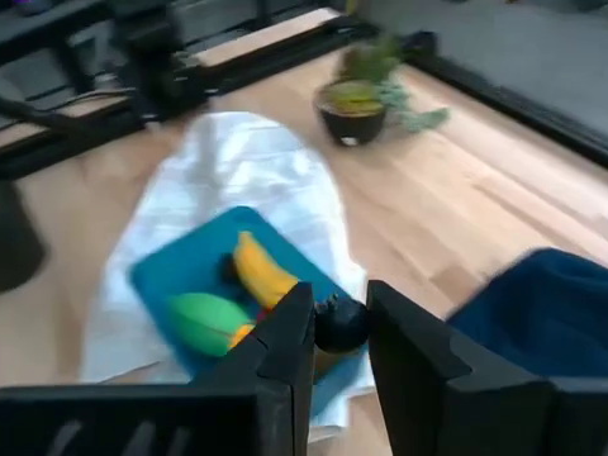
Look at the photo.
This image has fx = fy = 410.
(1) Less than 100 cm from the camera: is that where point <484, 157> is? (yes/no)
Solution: yes
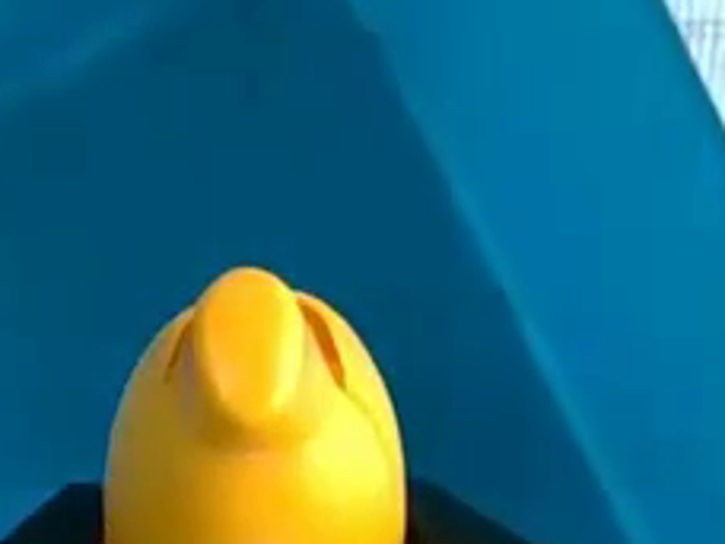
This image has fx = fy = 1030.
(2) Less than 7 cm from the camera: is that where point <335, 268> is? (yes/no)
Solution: no
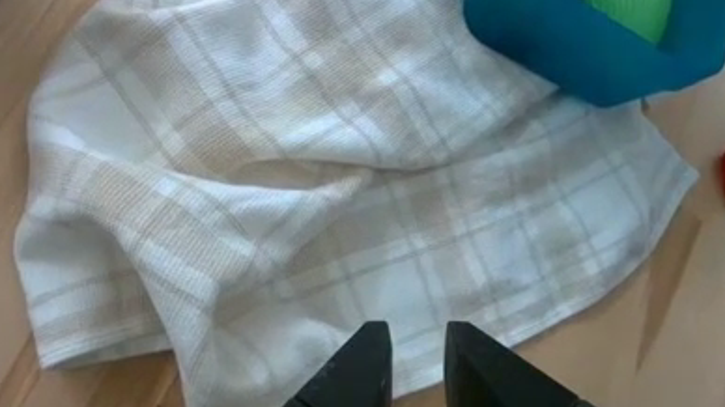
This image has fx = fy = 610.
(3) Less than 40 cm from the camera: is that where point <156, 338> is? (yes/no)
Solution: yes
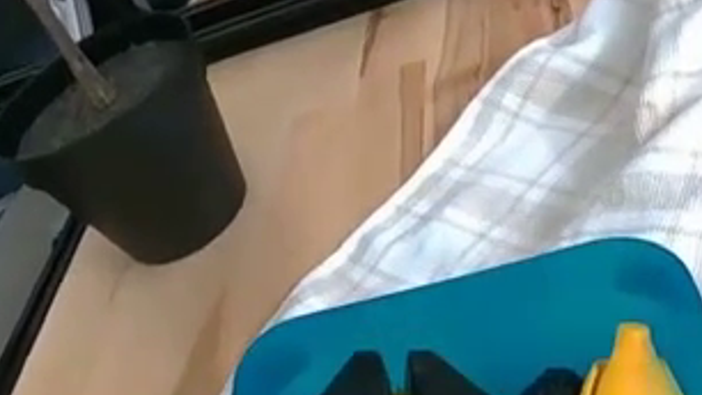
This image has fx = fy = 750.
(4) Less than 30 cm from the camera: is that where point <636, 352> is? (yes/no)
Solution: yes
